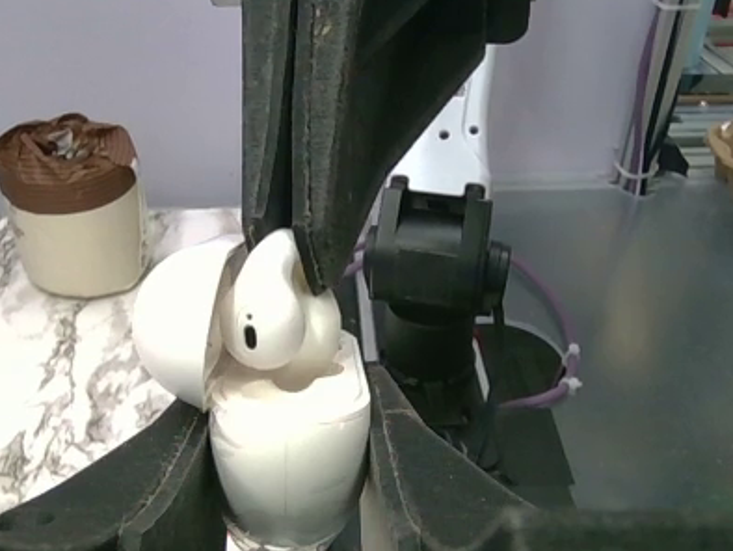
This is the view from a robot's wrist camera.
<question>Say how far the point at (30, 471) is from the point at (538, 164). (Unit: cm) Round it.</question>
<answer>57 centimetres</answer>
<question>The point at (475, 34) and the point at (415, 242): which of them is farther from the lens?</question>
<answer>the point at (415, 242)</answer>
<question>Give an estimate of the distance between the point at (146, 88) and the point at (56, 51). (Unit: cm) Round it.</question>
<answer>9 centimetres</answer>
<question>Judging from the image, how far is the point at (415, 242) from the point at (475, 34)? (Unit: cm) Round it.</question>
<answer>28 centimetres</answer>
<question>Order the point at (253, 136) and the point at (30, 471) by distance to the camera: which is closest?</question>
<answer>the point at (253, 136)</answer>
